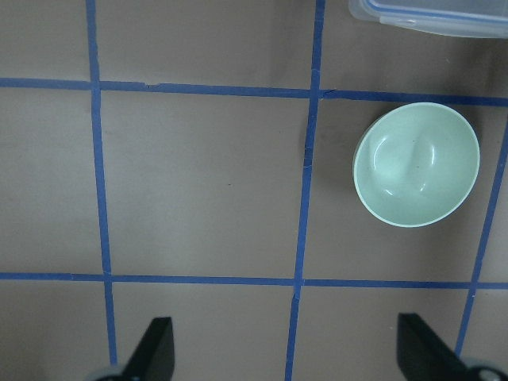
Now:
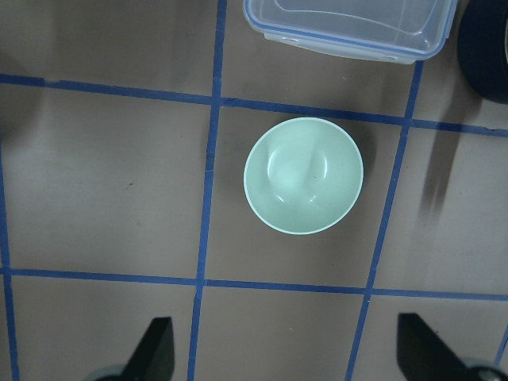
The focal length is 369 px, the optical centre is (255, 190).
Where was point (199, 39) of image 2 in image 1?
[298, 31]
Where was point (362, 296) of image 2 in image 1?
[467, 291]
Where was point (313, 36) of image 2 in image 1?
[433, 15]
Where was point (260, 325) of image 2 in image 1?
[360, 325]
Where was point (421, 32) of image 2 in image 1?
out of view
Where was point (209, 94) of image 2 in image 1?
[308, 87]
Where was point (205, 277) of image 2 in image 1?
[304, 277]
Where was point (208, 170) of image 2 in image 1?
[306, 166]
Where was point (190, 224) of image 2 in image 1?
[287, 222]
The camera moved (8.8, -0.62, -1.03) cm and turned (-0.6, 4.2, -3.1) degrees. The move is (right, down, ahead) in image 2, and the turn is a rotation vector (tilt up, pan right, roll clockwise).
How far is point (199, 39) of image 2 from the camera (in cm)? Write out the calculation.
Same point in image 1: (298, 31)
Lens distortion: small
With the camera's turn undone = (298, 31) rotated by (0.6, -4.2, 3.1) degrees = (280, 29)
Parallax in x = 280 - 199 = 81 px
Pixels from centre = 280 - 255 = 25 px
Depth = (focal length × move right - pixels from centre × move ahead) / parallax = (369 × 8.8 - 25 × (-1.03)) / 81 = (3247.2 - (-25.75)) / 81 = 3272.95 / 81 = 40.4 cm
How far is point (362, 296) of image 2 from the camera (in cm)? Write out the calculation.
Same point in image 1: (467, 291)
Lens distortion: small
With the camera's turn undone = (467, 291) rotated by (0.6, -4.2, 3.1) degrees = (427, 293)
Parallax in x = 427 - 362 = 65 px
Pixels from centre = 427 - 255 = 172 px
Depth = (focal length × move right - pixels from centre × move ahead) / parallax = (369 × 8.8 - 172 × (-1.03)) / 65 = (3247.2 - (-177.16)) / 65 = 3424.36 / 65 = 52.7 cm
